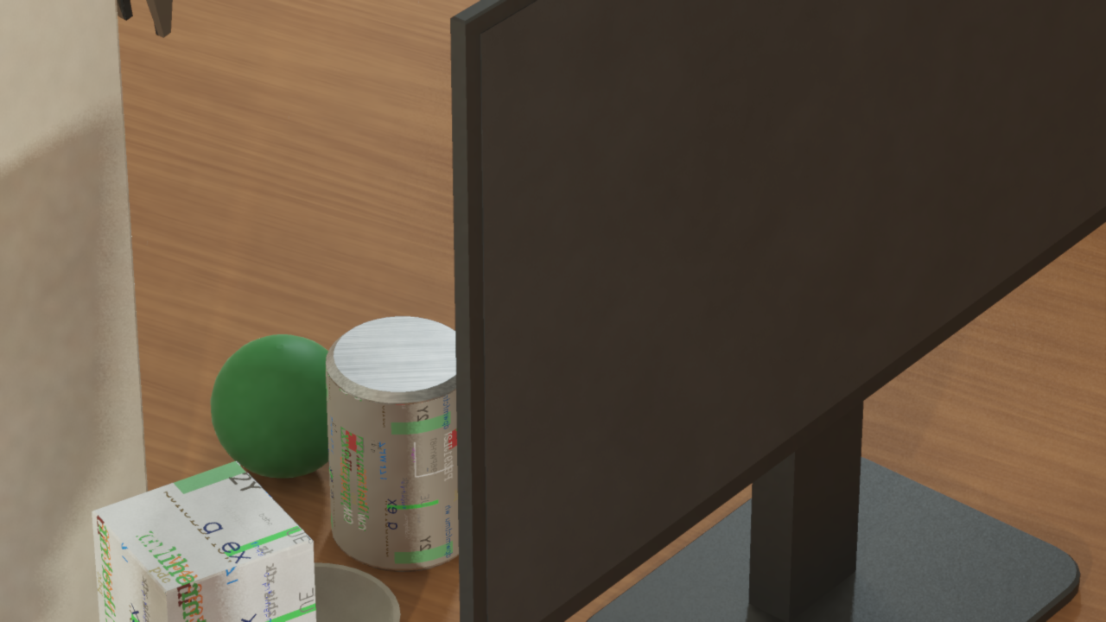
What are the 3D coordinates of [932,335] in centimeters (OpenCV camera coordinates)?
(18.5, 1.2, 217.9)

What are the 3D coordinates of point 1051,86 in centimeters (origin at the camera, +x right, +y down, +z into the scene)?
(24.3, -10.9, 218.1)

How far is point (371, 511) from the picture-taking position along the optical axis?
2.220 m

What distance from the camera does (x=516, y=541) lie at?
1.948 meters

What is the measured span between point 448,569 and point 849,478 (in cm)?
21.1

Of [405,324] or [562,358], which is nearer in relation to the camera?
[562,358]

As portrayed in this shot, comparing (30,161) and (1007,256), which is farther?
(1007,256)

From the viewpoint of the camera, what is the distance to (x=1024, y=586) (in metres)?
2.216

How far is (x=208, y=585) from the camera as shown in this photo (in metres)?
1.912

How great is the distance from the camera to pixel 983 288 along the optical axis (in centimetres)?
220.2

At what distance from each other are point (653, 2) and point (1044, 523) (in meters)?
0.507

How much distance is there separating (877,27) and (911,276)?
15.8 cm

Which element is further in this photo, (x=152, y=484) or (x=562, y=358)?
(x=152, y=484)

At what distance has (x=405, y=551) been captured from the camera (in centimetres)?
223.0

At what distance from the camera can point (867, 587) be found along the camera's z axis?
2.215m

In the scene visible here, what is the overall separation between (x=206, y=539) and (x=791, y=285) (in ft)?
1.005

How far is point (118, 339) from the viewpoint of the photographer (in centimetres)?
209.9
